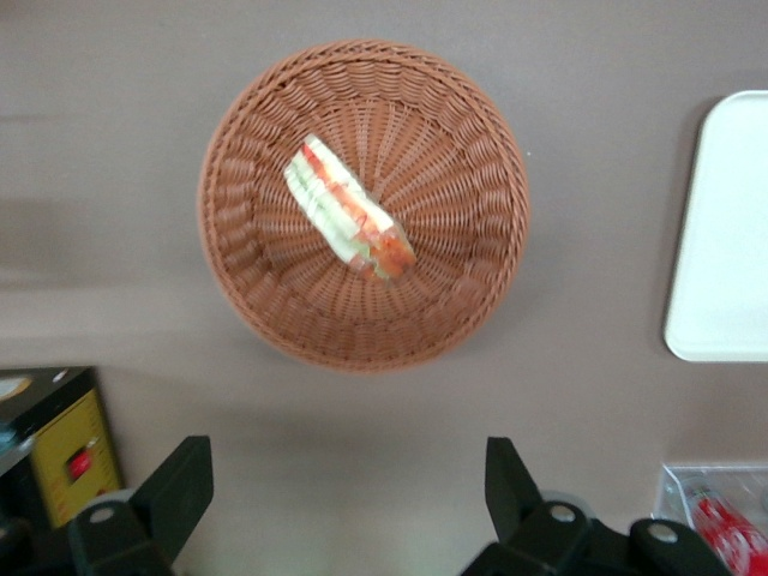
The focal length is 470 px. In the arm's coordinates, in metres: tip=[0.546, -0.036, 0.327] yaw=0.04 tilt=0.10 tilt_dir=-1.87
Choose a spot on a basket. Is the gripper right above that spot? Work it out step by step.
Basket: at (409, 123)
Going straight down, the gripper lands at: (383, 264)
Gap right in the picture ~ 0.026 m
Gap up in the picture ~ 0.135 m
Picture right, in the arm's axes = (cos(yaw), sin(yaw)) = (cos(0.04), sin(0.04)) = (0.999, 0.040)
Picture up, in the arm's axes = (-sin(yaw), cos(yaw)) = (-0.040, 0.999)
Move = gap right * picture right + gap up * picture up = 0.026 * (0.999, 0.040) + 0.135 * (-0.040, 0.999) = (0.021, 0.136) m
Target = tip + move = (0.546, -0.036) + (0.021, 0.136) = (0.567, 0.100) m
Length of the move = sqrt(0.021**2 + 0.136**2) = 0.138 m
Lined up (within 0.02 m)? 0.138 >= 0.02, so no
